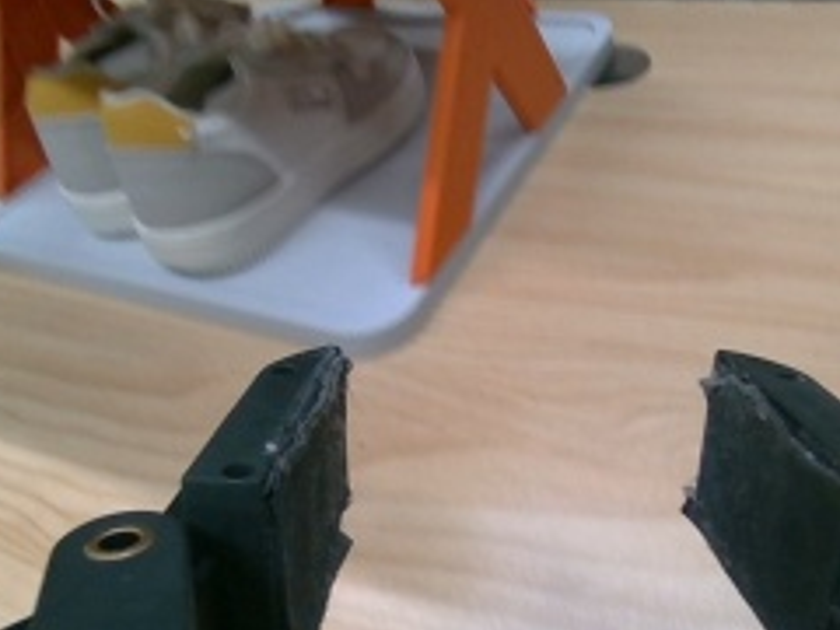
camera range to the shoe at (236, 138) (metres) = 0.27
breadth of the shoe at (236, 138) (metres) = 0.07
